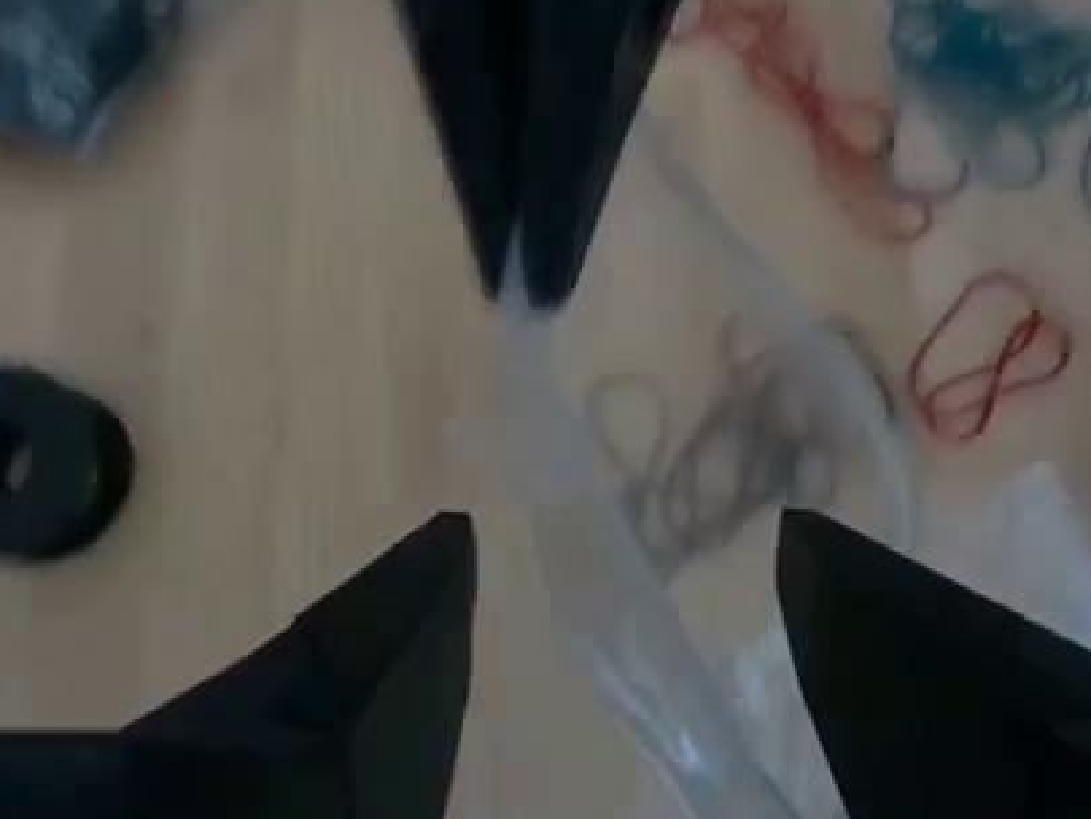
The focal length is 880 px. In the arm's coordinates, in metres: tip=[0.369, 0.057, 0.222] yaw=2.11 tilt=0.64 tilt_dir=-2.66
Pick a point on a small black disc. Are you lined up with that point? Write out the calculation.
Small black disc: pixel (9, 462)
Spot straight below the gripper: (561, 615)
Offset right in the image ≈ -0.193 m
Offset up in the image ≈ 0.050 m
Image right, in the arm's axes = (cos(yaw), sin(yaw)) = (cos(2.11), sin(2.11)) = (-0.513, 0.858)
Image up, in the arm's axes = (-sin(yaw), cos(yaw)) = (-0.858, -0.513)
Move = offset right × image right + offset up × image up = -0.193 × (-0.513, 0.858) + 0.050 × (-0.858, -0.513) = (0.056, -0.191) m
New position = tip + move = (0.369, 0.057) + (0.056, -0.191) = (0.425, -0.134) m
Distance to move = √(0.056² + (-0.191)²) = 0.199 m
Lined up (within 0.02 m)? 0.199 ≥ 0.02, so no
